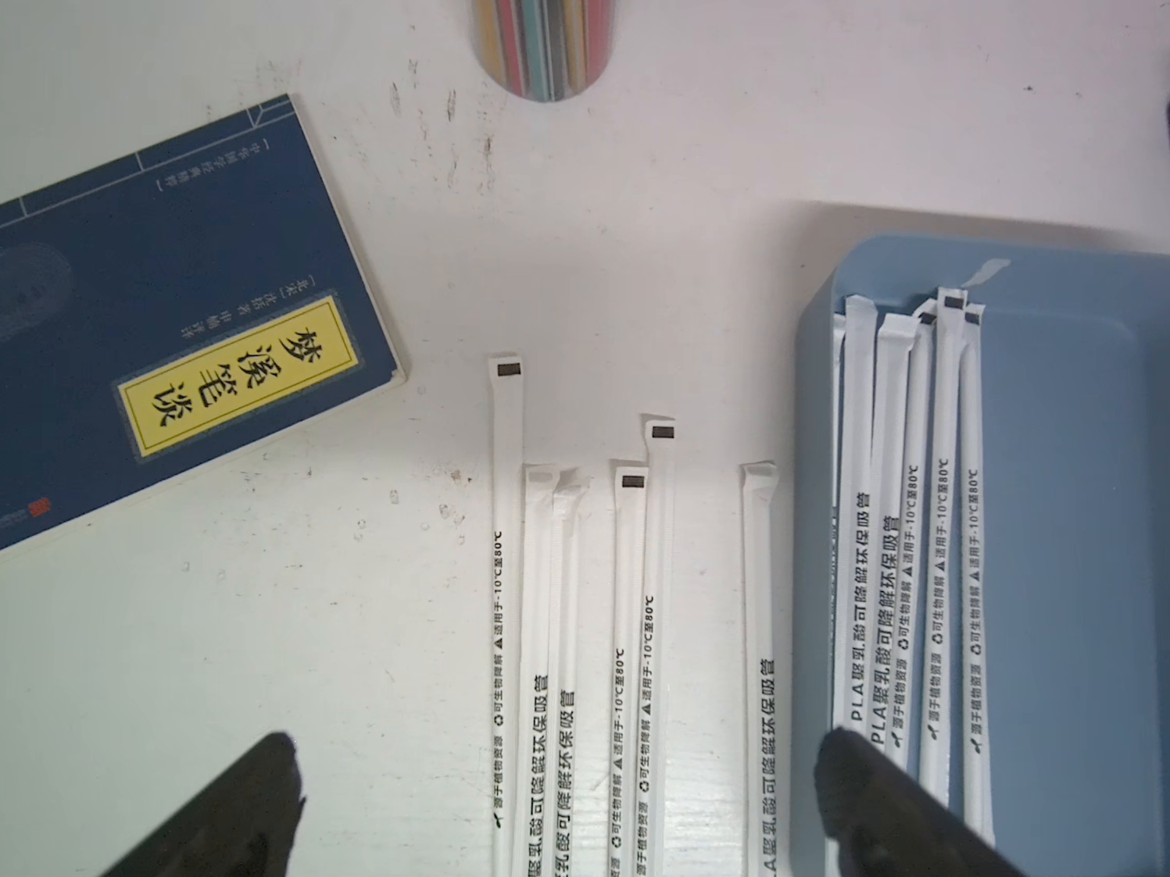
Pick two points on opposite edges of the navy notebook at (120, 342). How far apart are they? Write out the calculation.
Actual size: about 12.9 cm
Endpoints: (57, 184), (174, 475)
Size in pixels = sqrt((174 - 57)^2 + (475 - 184)^2) = 314 px
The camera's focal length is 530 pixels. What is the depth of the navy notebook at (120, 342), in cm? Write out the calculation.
Distance = focal length * actual size / size in pixels = 530 * 12.9 / 314 = 21.8 cm
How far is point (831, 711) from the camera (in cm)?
20.1
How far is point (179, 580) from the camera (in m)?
0.216
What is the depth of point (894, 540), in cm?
23.0
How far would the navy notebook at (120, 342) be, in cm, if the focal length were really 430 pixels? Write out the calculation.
Distance = focal length * actual size / size in pixels = 430 * 12.9 / 314 = 17.7 cm
